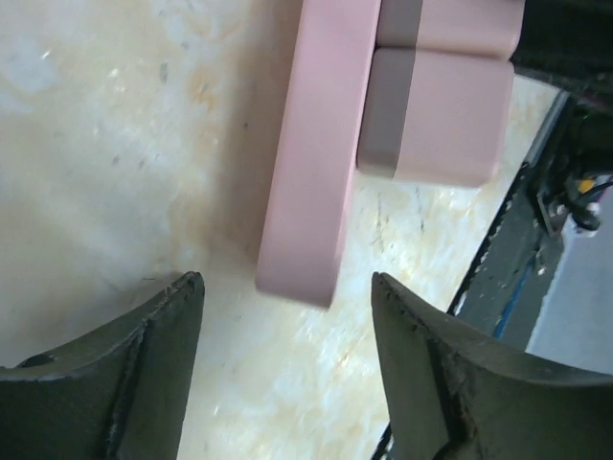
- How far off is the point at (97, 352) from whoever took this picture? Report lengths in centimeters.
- The camera is 7.7 cm from the point at (97, 352).
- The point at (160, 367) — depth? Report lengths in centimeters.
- 9.8 cm from the camera.
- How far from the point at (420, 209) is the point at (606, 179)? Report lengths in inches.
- That's roughly 12.3 in.
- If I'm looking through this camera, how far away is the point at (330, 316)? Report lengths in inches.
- Maybe 8.1 in.
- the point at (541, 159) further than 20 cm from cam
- yes
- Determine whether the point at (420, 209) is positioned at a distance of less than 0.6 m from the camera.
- yes
